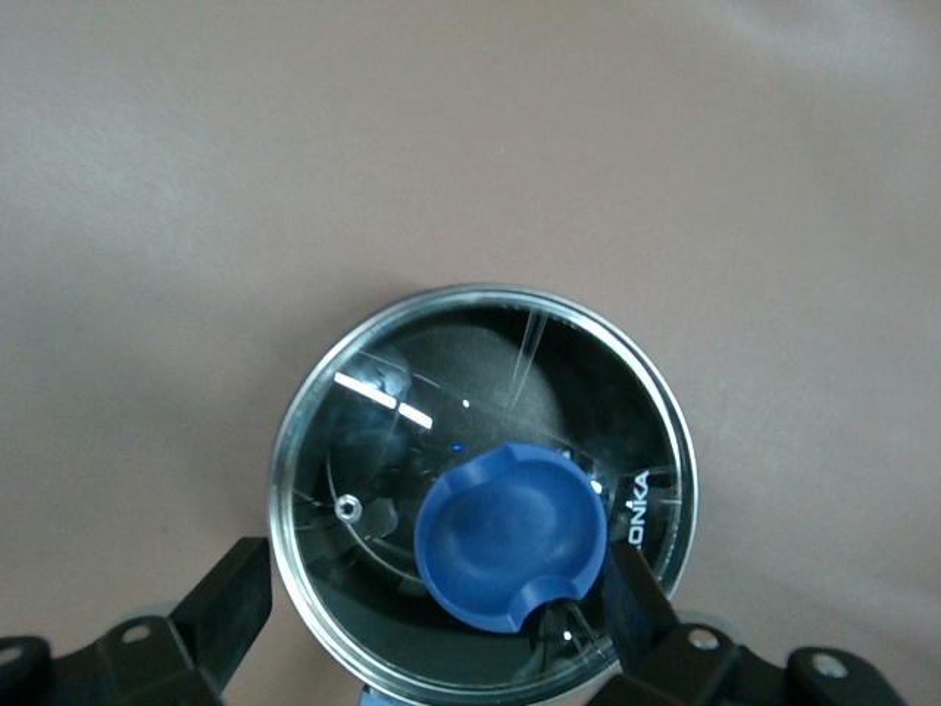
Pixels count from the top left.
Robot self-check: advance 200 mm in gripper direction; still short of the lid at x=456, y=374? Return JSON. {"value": false}
